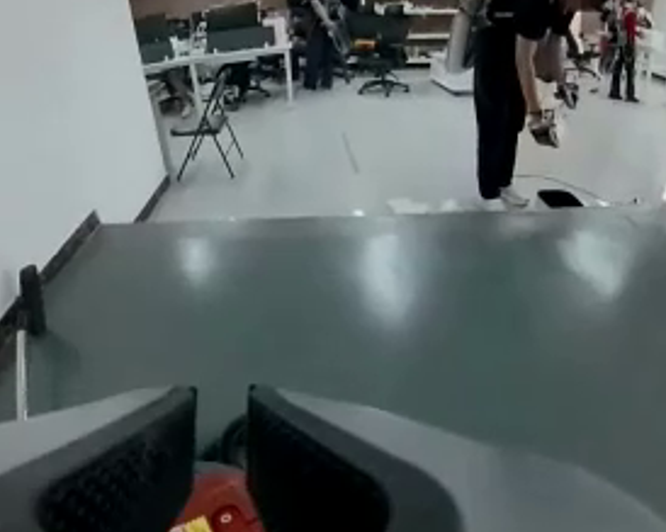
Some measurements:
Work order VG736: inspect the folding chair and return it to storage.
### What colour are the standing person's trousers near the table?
Black

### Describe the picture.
A gripper with two dark-tipped jaws is over a grey-green surface, with people, desks and chairs in a bright room beyond.

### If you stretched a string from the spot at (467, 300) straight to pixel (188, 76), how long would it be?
About 4.67 metres

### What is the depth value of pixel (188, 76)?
About 4.26 metres

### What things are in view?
Gripper jaws, grey-green surface, folding chair, office chairs, desks, people, white wall

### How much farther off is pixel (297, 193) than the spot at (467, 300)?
About 1.19 metres

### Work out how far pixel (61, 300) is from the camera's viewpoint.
About 1.11 metres

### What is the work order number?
VG736

